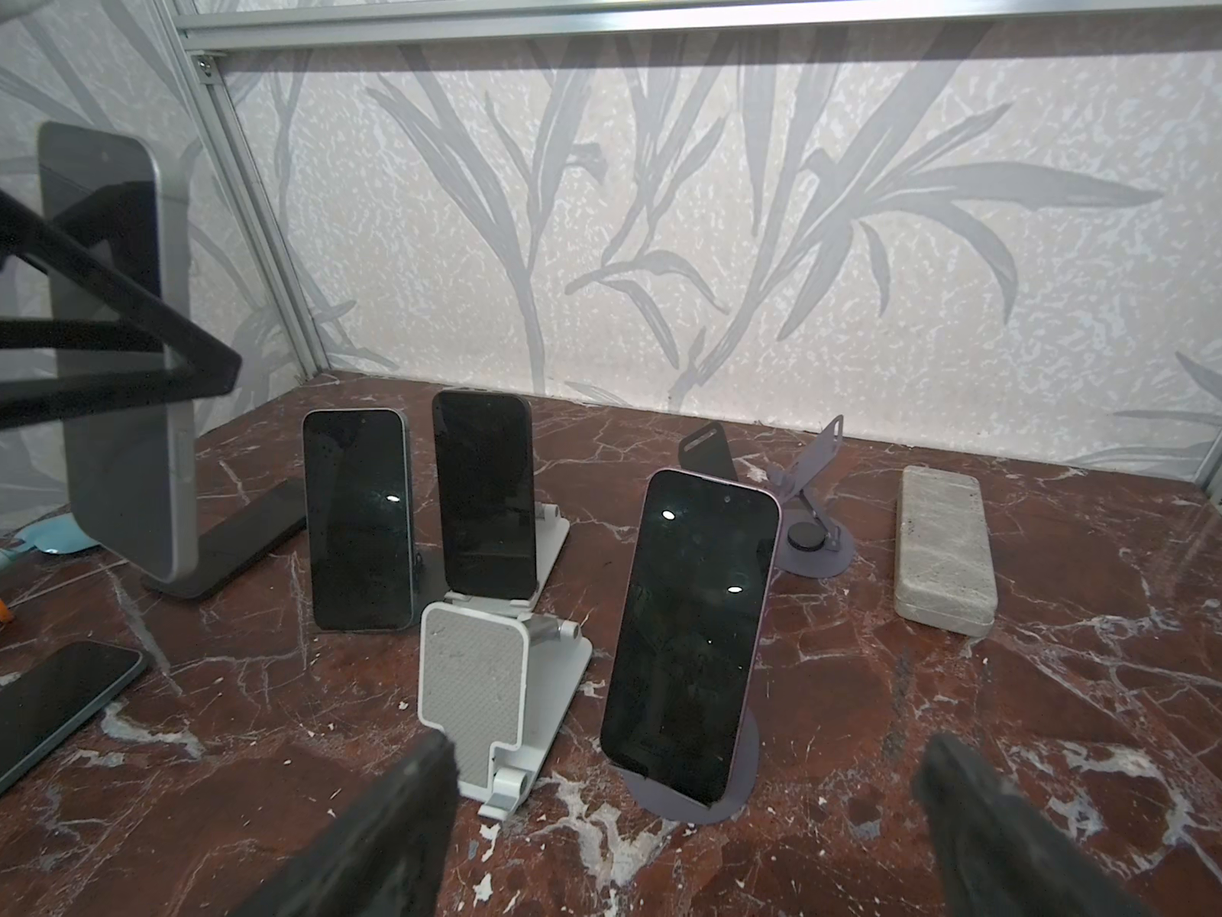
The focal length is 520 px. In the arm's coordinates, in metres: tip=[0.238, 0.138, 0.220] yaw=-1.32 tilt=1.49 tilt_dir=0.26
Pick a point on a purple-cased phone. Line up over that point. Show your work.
Purple-cased phone: pixel (690, 634)
Going straight down, the gripper lands: below the image
Gap right in the image: about -0.003 m
Gap up in the image: about 0.122 m
Image right, in the arm's axes = (cos(yaw), sin(yaw)) = (cos(-1.32), sin(-1.32)) = (0.248, -0.969)
Image up, in the arm's axes = (-sin(yaw), cos(yaw)) = (0.969, 0.248)
Move = gap right * image right + gap up * image up = -0.003 * (0.248, -0.969) + 0.122 * (0.969, 0.248) = (0.117, 0.033) m
New position = tip + move = (0.238, 0.138) + (0.117, 0.033) = (0.355, 0.171) m
Length of the move = sqrt(0.117^2 + 0.033^2) = 0.122 m
Lined up before moving (within 0.02 m)? 0.122 >= 0.02, so no
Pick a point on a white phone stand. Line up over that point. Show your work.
White phone stand: pixel (483, 690)
Going straight down, the gripper lands: below the image
Gap right in the image: about -0.115 m
Gap up in the image: about 0.121 m
Image right, in the arm's axes = (cos(yaw), sin(yaw)) = (cos(-1.32), sin(-1.32)) = (0.248, -0.969)
Image up, in the arm's axes = (-sin(yaw), cos(yaw)) = (0.969, 0.248)
Move = gap right * image right + gap up * image up = -0.115 * (0.248, -0.969) + 0.121 * (0.969, 0.248) = (0.089, 0.141) m
New position = tip + move = (0.238, 0.138) + (0.089, 0.141) = (0.327, 0.279) m
Length of the move = sqrt(0.089^2 + 0.141^2) = 0.167 m
Lined up before moving (within 0.02 m)? 0.167 >= 0.02, so no
